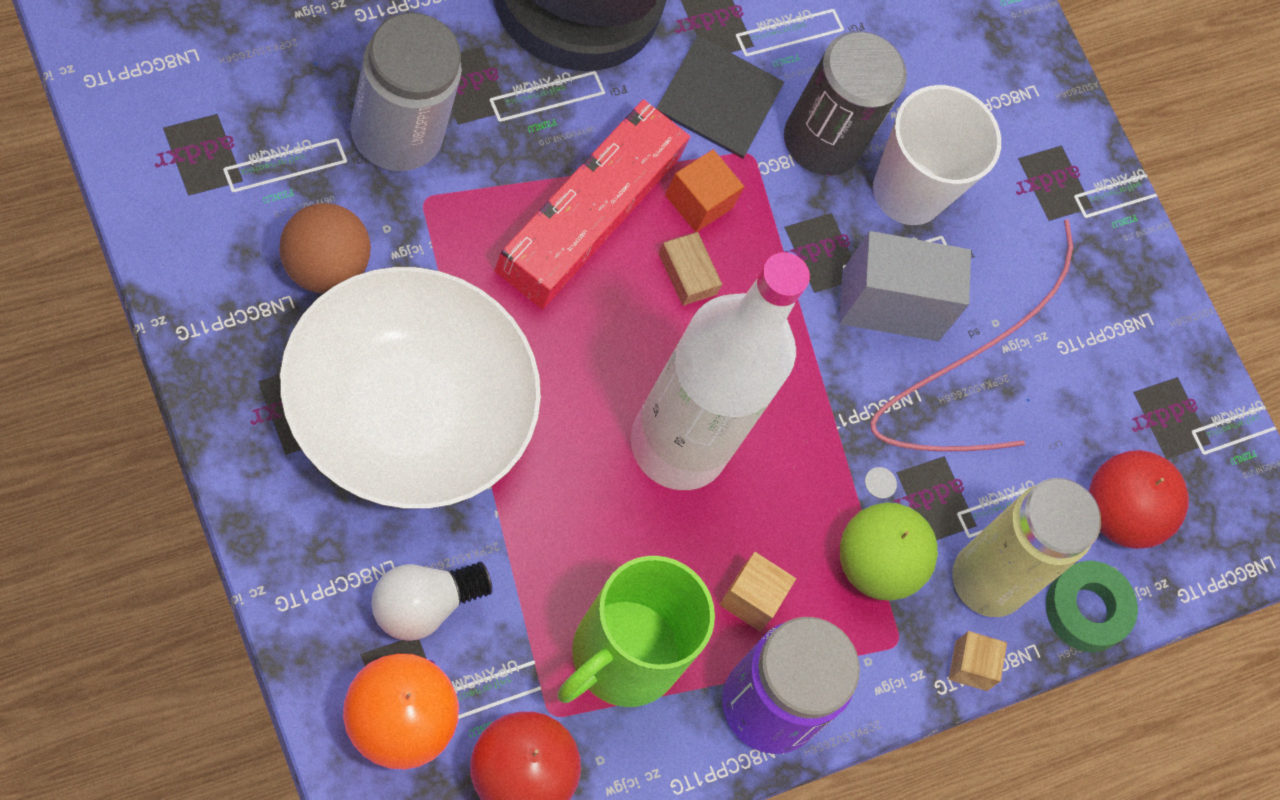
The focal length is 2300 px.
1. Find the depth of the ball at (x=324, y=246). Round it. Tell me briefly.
Somewhere near 1.7 m.
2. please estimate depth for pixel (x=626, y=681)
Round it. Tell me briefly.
1.6 m or so.
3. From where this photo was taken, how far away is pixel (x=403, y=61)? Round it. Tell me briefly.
Close to 1.7 m.
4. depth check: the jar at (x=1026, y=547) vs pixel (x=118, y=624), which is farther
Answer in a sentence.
That would be pixel (x=118, y=624).
